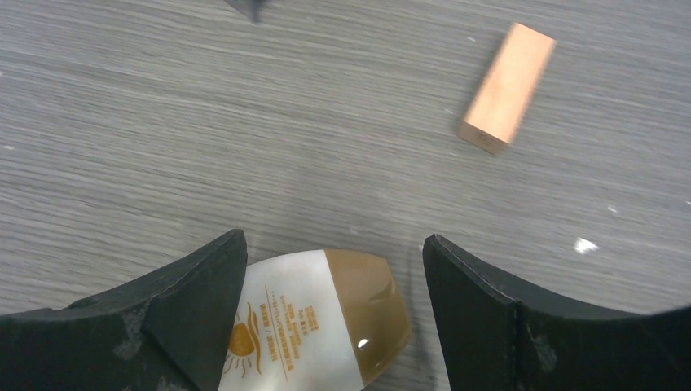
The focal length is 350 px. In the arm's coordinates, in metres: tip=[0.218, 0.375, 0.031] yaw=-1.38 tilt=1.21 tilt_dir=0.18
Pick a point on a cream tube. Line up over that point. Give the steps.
Cream tube: pixel (320, 337)
Where the gripper would land: (333, 250)
Error right in the picture ≈ -0.005 m
Error up in the picture ≈ -0.037 m
Picture right, in the arm's axes = (cos(yaw), sin(yaw)) = (cos(-1.38), sin(-1.38)) = (0.190, -0.982)
Picture up, in the arm's axes = (-sin(yaw), cos(yaw)) = (0.982, 0.190)
Move = error right · picture right + error up · picture up = -0.005 · (0.190, -0.982) + (-0.037) · (0.982, 0.190) = (-0.037, -0.002) m
New position = tip + move = (0.218, 0.375) + (-0.037, -0.002) = (0.181, 0.373) m
Distance to move = √((-0.037)² + (-0.002)²) = 0.037 m
Lined up to begin with (within 0.02 m)? 0.037 ≥ 0.02, so no
